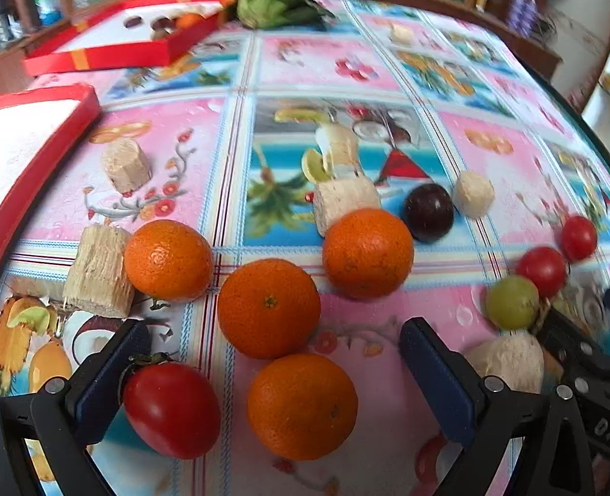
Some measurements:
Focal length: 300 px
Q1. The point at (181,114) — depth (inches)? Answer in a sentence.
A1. The point at (181,114) sits 7.2 inches from the camera.

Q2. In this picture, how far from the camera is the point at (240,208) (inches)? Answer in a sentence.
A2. The range from the camera to the point at (240,208) is 5.7 inches.

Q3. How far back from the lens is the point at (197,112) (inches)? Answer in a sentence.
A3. The distance from the camera to the point at (197,112) comes out to 7.3 inches.

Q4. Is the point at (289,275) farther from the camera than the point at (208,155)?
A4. No.

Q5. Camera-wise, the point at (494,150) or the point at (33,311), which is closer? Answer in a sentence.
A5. The point at (494,150) and the point at (33,311) differ in depth, and the closer of them is the point at (33,311).

